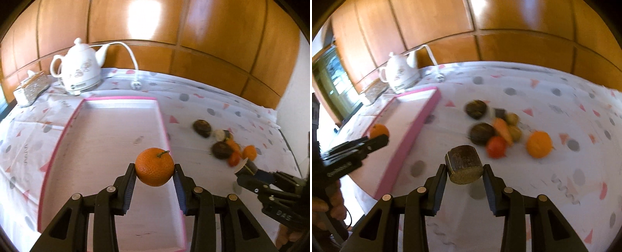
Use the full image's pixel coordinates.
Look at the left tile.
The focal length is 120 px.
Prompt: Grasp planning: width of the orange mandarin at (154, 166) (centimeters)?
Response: I'd estimate 3.7 centimeters.

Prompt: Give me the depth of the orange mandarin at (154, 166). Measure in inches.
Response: The camera is 3.9 inches from the orange mandarin at (154, 166).

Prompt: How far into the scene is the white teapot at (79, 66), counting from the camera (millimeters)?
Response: About 266 millimeters from the camera.

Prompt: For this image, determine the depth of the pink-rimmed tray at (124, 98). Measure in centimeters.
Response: Close to 27.1 centimeters.

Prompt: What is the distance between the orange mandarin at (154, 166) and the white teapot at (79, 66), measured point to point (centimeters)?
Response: Close to 36.9 centimeters.

